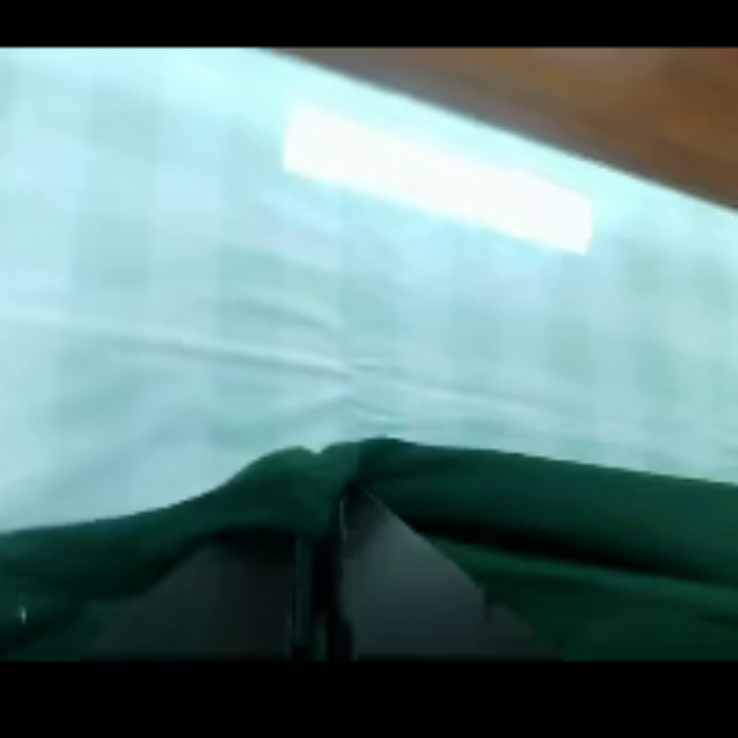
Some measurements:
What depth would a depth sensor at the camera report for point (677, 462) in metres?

~0.601 metres.

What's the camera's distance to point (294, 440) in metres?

~0.465 metres.

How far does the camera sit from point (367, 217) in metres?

~0.534 metres.

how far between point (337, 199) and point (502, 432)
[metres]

~0.172 metres.

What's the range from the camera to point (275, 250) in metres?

~0.495 metres.

